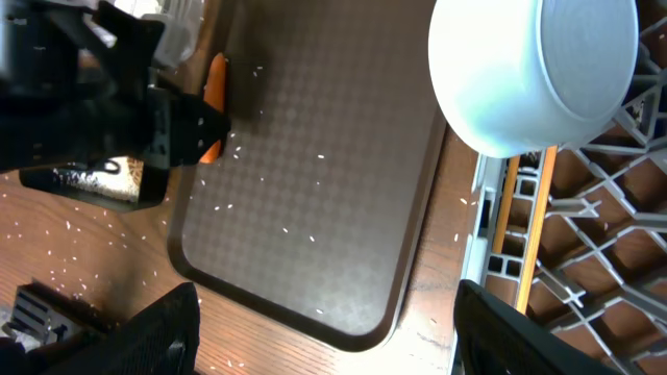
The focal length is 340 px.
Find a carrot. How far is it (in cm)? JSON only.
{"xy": [214, 94], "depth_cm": 40.4}
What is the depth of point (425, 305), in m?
0.313
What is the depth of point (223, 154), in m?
0.413
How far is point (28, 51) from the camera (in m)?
0.201
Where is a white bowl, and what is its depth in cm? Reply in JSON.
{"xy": [534, 57], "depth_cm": 15.1}
